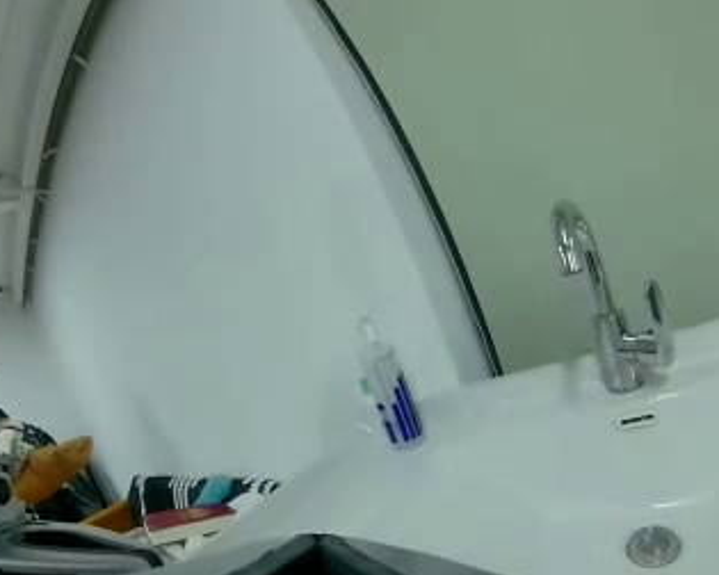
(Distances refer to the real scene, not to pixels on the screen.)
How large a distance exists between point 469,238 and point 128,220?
118.1 centimetres

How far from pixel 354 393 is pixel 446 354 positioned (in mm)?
227

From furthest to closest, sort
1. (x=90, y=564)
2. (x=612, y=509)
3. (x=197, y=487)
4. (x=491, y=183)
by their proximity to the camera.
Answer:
(x=197, y=487)
(x=491, y=183)
(x=612, y=509)
(x=90, y=564)

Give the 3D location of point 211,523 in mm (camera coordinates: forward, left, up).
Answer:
(790, 431, -675)

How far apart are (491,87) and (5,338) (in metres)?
4.187

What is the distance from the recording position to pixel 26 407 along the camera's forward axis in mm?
2298

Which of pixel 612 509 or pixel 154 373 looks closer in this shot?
pixel 612 509

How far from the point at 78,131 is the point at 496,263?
1929 millimetres

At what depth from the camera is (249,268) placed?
0.839 metres

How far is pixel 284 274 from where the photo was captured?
784mm

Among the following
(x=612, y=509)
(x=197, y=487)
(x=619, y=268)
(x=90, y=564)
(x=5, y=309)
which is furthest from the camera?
(x=5, y=309)

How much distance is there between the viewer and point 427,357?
24.49 inches

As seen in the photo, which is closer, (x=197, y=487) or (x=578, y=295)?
(x=578, y=295)

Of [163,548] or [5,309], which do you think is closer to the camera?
[163,548]

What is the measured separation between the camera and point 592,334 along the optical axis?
63.6 cm

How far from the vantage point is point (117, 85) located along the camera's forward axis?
112.4cm

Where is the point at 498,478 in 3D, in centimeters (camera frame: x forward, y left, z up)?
(43.0, -20.7, -26.3)

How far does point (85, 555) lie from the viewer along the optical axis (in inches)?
4.97

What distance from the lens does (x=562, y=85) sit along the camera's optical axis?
0.616 metres

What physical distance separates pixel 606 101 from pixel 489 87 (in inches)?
8.99

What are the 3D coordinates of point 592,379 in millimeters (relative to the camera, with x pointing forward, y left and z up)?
(454, -349, -121)

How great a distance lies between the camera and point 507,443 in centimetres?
44.4

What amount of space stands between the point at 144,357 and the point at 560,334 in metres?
1.438
